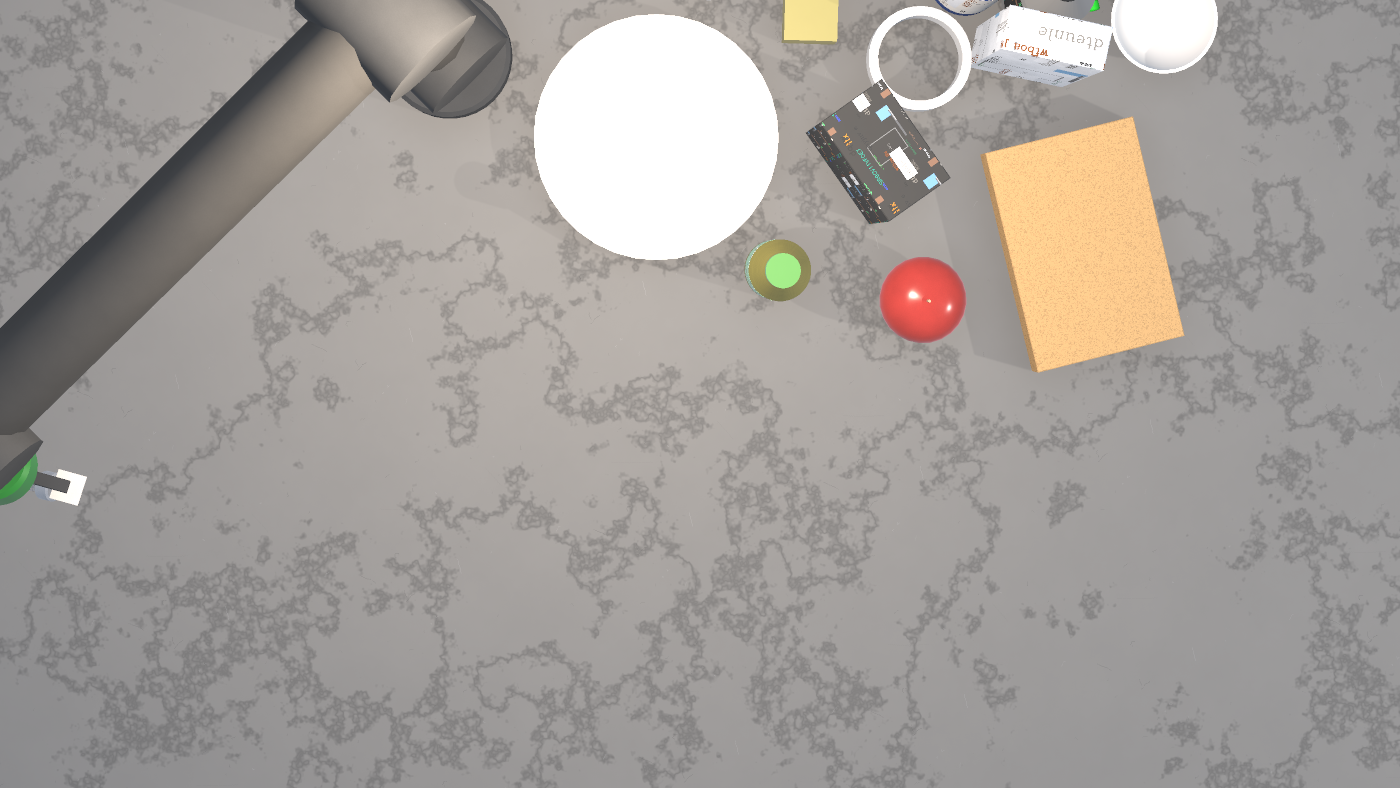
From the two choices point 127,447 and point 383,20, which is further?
point 127,447

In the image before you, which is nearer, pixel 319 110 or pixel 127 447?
pixel 319 110

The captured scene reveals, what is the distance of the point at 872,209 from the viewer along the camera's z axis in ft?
6.307

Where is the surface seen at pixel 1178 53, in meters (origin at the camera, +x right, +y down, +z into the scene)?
(0.434, -0.309, 2.016)

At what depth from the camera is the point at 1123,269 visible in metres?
2.003

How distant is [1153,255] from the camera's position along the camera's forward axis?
2003 mm

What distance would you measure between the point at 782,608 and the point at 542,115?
500mm

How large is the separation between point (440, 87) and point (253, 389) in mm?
396

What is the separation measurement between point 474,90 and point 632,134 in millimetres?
148

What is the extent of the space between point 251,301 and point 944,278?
0.625 metres

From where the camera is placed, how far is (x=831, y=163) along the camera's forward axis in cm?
198.5

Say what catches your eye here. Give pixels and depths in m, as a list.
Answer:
- box (878,154): 1.862 m

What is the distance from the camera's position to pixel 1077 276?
2002mm

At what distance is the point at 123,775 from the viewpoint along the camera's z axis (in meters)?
2.038

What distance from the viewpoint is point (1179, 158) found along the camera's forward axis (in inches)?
79.93

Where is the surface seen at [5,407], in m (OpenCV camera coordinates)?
(-0.508, 0.010, 1.626)

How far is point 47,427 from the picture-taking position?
201.6cm
